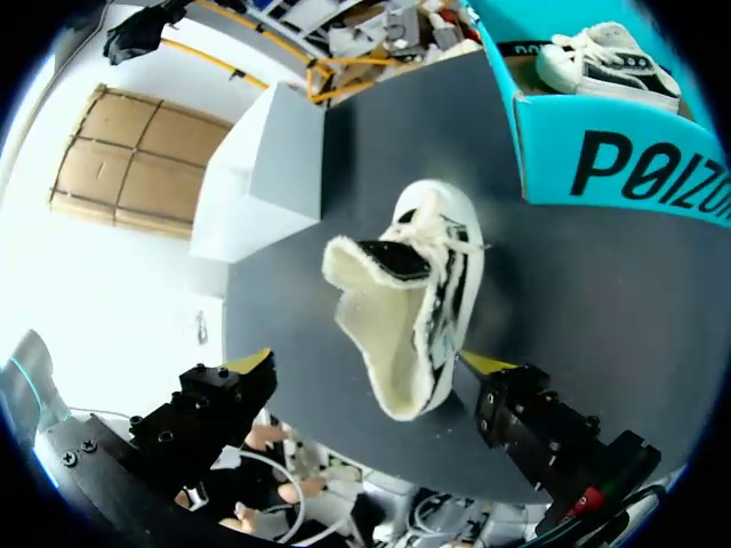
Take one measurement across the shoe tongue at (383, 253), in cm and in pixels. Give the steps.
Actual size: about 5.8 cm
Edges: (358, 242), (428, 274)
Size in pixels = sqrt((428 - 358)^2 + (274 - 242)^2) = 77 px
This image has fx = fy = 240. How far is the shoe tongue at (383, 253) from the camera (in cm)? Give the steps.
Distance = focal length * actual size / size in pixels = 240 * 5.8 / 77 = 18.1 cm
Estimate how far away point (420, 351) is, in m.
0.173
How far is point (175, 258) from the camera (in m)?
1.089
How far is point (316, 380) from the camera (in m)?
0.368
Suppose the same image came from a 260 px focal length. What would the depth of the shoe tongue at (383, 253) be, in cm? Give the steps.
Distance = focal length * actual size / size in pixels = 260 * 5.8 / 77 = 19.6 cm
